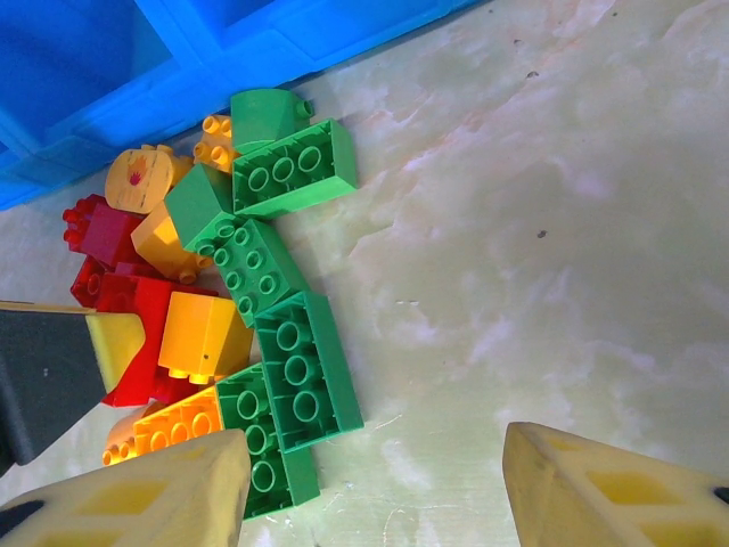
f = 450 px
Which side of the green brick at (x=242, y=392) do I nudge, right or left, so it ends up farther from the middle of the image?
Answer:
Right
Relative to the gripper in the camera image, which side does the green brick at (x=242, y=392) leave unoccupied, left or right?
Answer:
Right
